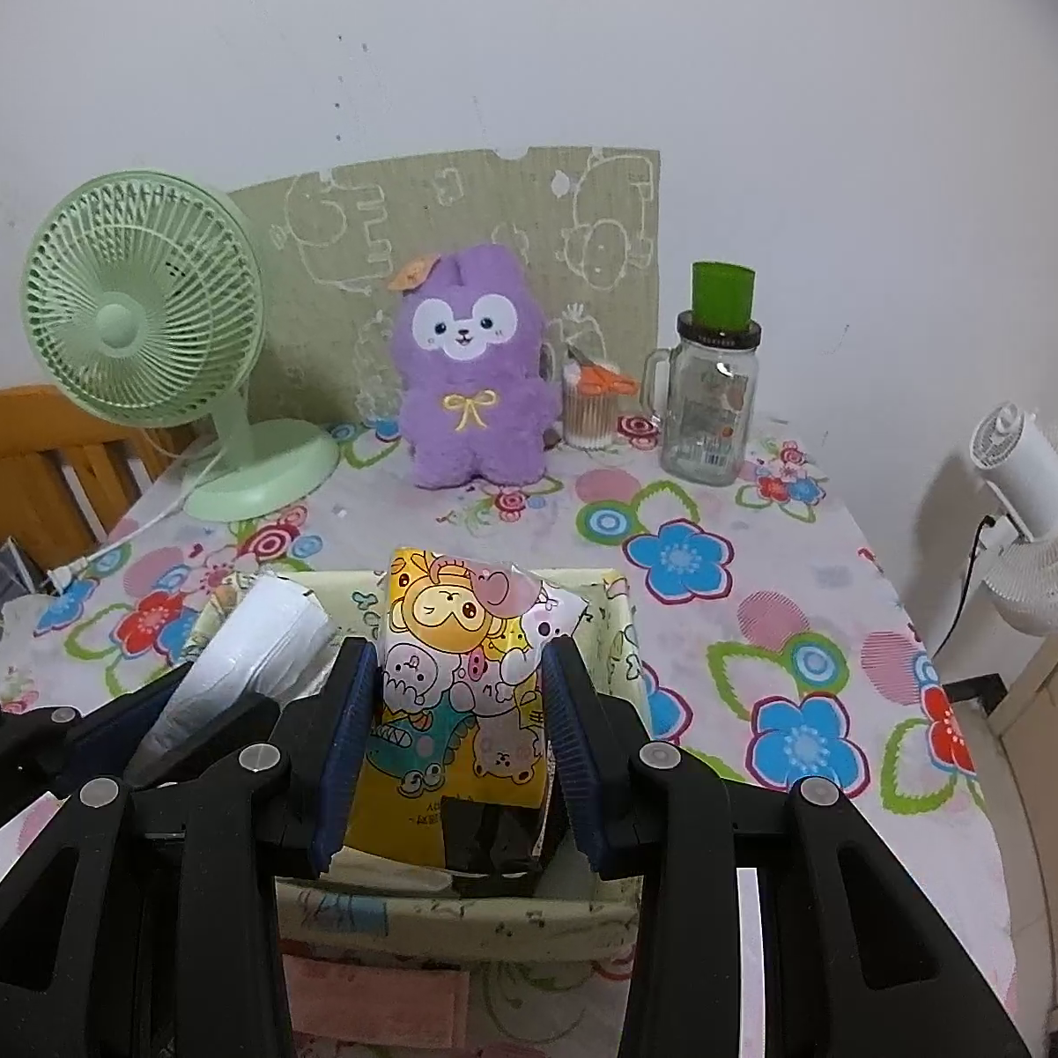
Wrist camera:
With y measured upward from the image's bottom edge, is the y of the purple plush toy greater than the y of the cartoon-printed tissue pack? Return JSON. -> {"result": "yes"}
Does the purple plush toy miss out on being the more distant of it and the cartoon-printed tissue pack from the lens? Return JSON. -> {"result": "no"}
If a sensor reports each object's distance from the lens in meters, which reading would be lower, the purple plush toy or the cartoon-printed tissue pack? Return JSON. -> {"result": "the cartoon-printed tissue pack"}
